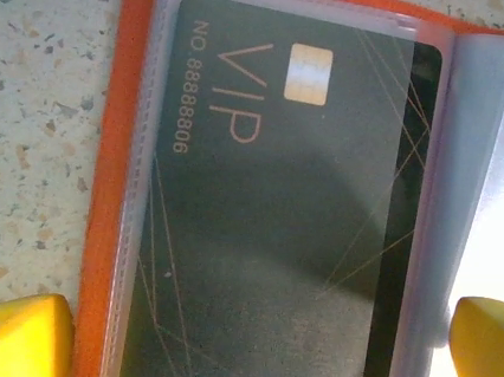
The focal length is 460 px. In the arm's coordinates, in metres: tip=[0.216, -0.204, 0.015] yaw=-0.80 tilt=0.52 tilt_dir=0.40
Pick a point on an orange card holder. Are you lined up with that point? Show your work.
Orange card holder: at (101, 225)
Going straight down, the gripper lands at: (258, 321)
Offset right in the image ≈ -0.031 m
Offset up in the image ≈ 0.020 m
Image right, in the arm's axes = (cos(yaw), sin(yaw)) = (cos(-0.80), sin(-0.80)) = (0.697, -0.717)
Image up, in the arm's axes = (-sin(yaw), cos(yaw)) = (0.717, 0.697)
Move = offset right · image right + offset up · image up = -0.031 · (0.697, -0.717) + 0.020 · (0.717, 0.697) = (-0.007, 0.036) m
Goal = tip + move = (0.216, -0.204) + (-0.007, 0.036) = (0.209, -0.168) m
Distance to move = √((-0.007)² + 0.036²) = 0.037 m
Lined up (within 0.02 m)? 0.037 ≥ 0.02, so no
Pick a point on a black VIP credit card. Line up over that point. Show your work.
Black VIP credit card: at (276, 225)
Going straight down, the gripper lands at: (258, 321)
Offset right in the image ≈ 0.003 m
Offset up in the image ≈ 0.021 m
Image right, in the arm's axes = (cos(yaw), sin(yaw)) = (cos(-0.80), sin(-0.80)) = (0.697, -0.717)
Image up, in the arm's axes = (-sin(yaw), cos(yaw)) = (0.717, 0.697)
Move = offset right · image right + offset up · image up = 0.003 · (0.697, -0.717) + 0.021 · (0.717, 0.697) = (0.017, 0.012) m
Goal = tip + move = (0.216, -0.204) + (0.017, 0.012) = (0.233, -0.192) m
Distance to move = √(0.017² + 0.012²) = 0.021 m
Already lined up (within 0.02 m)? 0.021 ≥ 0.02, so no
